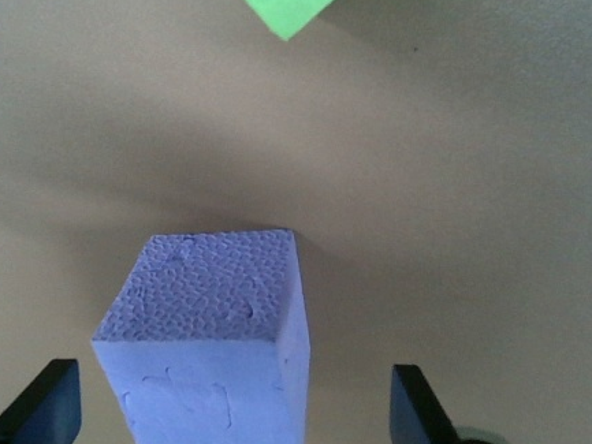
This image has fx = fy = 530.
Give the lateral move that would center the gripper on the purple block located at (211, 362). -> 8 millimetres to the left
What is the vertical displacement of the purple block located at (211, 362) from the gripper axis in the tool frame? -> 9 millimetres up
